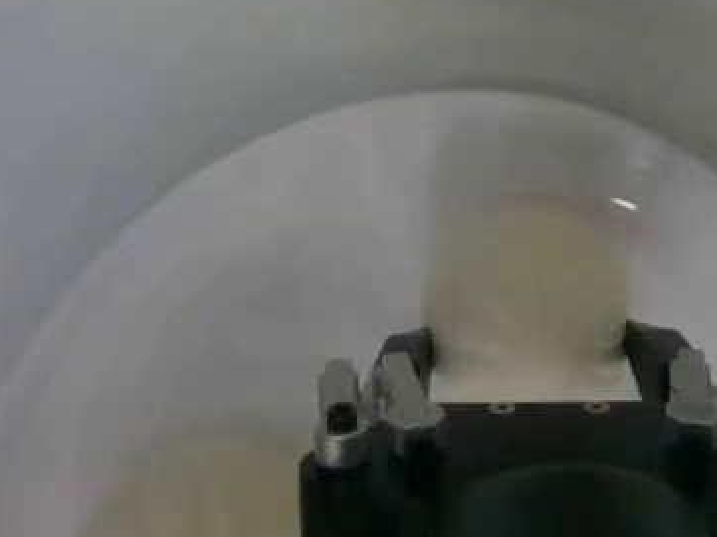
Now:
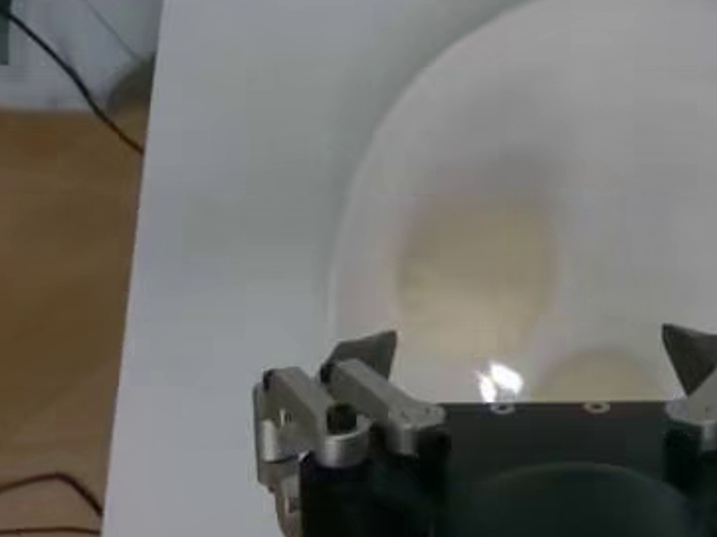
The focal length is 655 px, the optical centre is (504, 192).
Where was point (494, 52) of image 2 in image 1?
[216, 211]
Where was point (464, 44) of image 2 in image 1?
[159, 207]
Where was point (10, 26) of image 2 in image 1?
out of view
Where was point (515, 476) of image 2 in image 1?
on the gripper
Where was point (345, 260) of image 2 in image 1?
out of view
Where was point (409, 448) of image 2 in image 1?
on the gripper
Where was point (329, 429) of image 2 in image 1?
on the gripper
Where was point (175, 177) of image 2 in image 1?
out of view
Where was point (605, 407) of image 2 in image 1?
on the gripper
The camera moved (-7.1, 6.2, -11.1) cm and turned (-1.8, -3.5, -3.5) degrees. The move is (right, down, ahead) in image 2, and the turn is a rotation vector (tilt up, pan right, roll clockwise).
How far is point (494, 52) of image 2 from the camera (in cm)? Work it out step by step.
Same point in image 1: (216, 211)
Lens distortion: small
Corrected for the turn = (216, 211) rotated by (1.8, 3.5, 3.5) degrees = (263, 174)
Shift in x = 263 - 494 = -231 px
Pixels from centre = 263 - 504 = -241 px
Depth = (focal length * move right - pixels from centre * move ahead) / shift = (655 * (-7.1) - (-241) * (-11.1)) / (-231) = (-4650.5 - 2675.1) / (-231) = -7325.6 / (-231) = 31.7 cm
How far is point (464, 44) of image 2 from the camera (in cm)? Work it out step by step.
Same point in image 1: (159, 207)
Lens distortion: small
Corrected for the turn = (159, 207) rotated by (1.8, 3.5, 3.5) degrees = (209, 167)
Shift in x = 209 - 464 = -255 px
Pixels from centre = 209 - 504 = -295 px
Depth = (focal length * move right - pixels from centre * move ahead) / shift = (655 * (-7.1) - (-295) * (-11.1)) / (-255) = (-4650.5 - 3274.5) / (-255) = -7925 / (-255) = 31.1 cm
